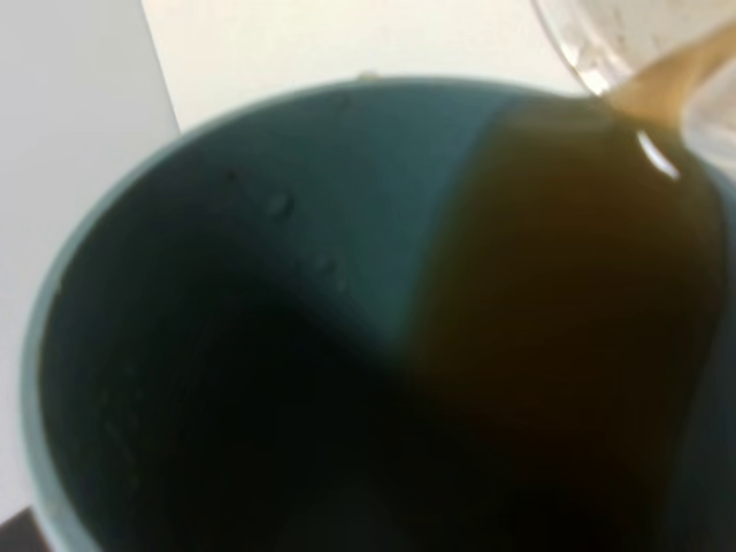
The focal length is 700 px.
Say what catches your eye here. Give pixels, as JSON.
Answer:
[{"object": "teal cup", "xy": [231, 289]}]

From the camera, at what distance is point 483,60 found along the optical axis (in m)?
0.22
